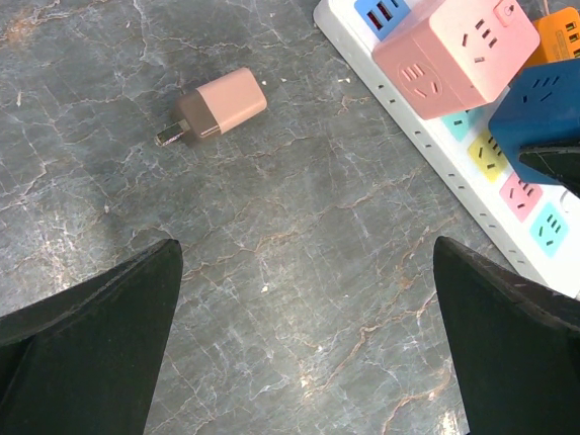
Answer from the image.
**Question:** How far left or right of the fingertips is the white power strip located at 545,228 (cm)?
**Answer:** 18.3 centimetres to the right

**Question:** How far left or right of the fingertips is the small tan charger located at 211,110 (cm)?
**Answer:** 5.0 centimetres to the left

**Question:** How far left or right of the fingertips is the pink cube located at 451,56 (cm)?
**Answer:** 7.6 centimetres to the right

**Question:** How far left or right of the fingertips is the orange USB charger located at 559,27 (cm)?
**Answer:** 19.8 centimetres to the right

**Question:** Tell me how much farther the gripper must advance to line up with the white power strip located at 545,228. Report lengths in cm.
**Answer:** about 11.2 centimetres

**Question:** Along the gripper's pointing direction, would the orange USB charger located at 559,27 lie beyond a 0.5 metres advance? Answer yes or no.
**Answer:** no

